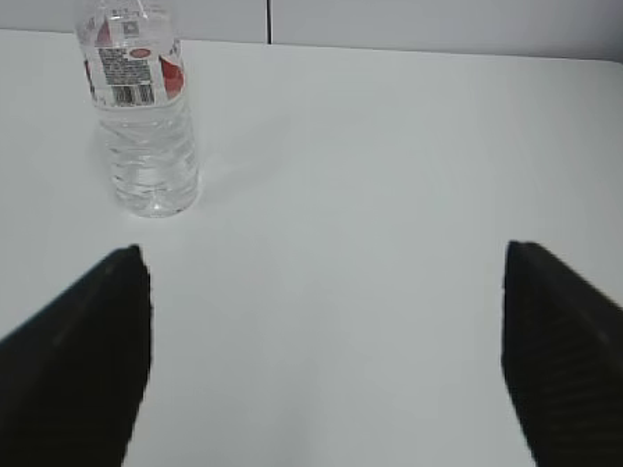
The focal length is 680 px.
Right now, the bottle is 35 cm from the gripper tips.
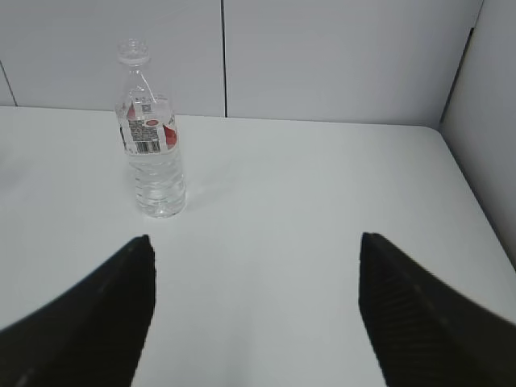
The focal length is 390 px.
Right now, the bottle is 35 cm from the gripper tips.
